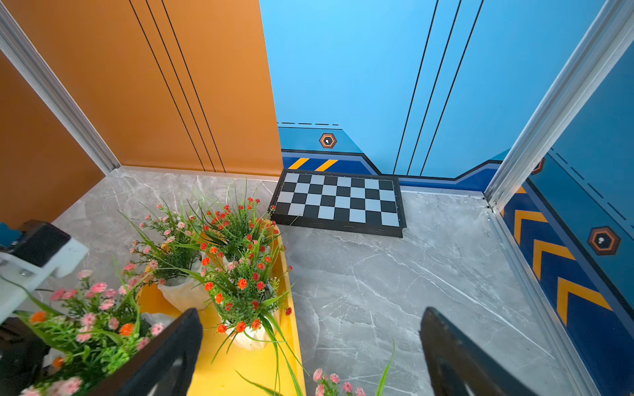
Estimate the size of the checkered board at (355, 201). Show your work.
True size ≈ 31.4 cm
Edges: (274, 193), (402, 207)
Apparent size = √((402 - 274)² + (207 - 193)²) = 129 px
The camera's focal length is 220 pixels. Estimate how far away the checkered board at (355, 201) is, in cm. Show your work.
Distance = focal length · true size / apparent size = 220 · 31.4 / 129 = 53.6 cm
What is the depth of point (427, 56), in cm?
44.0
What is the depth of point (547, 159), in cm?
47.4
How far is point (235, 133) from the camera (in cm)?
62.8
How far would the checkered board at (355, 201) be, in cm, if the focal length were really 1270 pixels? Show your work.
Distance = focal length · true size / apparent size = 1270 · 31.4 / 129 = 309.1 cm
